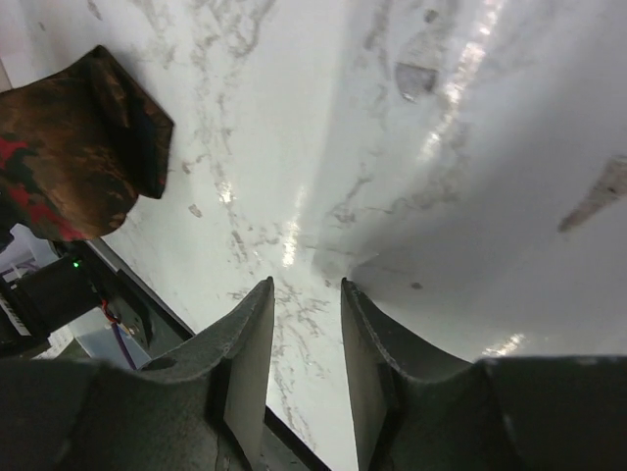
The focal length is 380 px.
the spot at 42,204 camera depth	18.1cm.
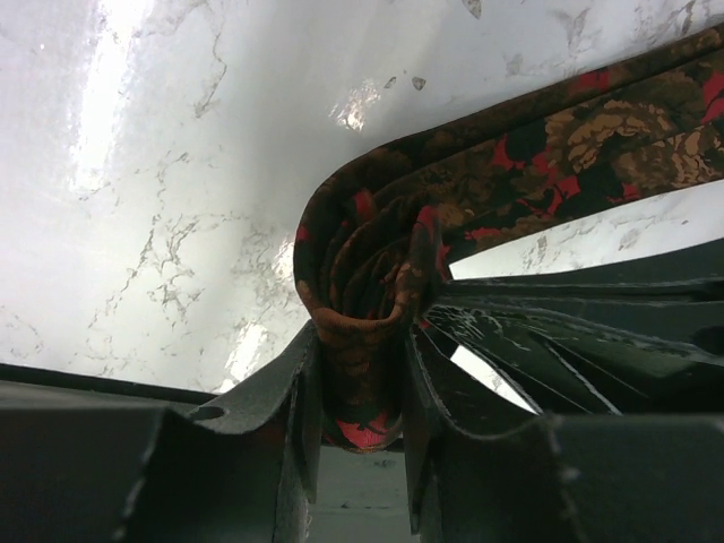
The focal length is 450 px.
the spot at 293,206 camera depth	19.0cm.
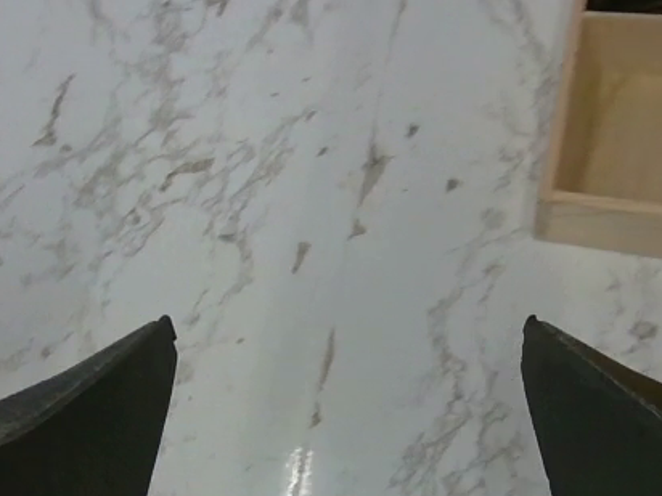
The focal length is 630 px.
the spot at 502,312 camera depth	32.5cm.
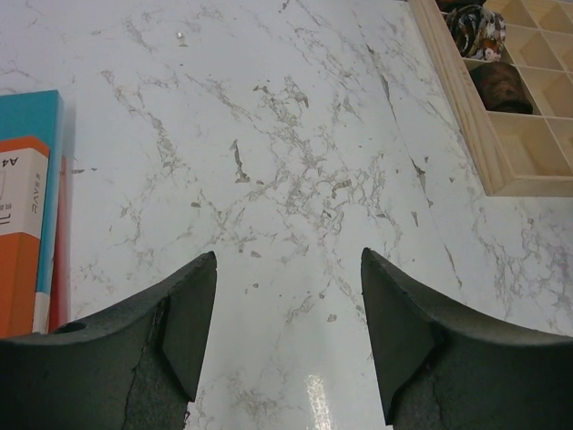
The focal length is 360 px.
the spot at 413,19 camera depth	65.6cm.
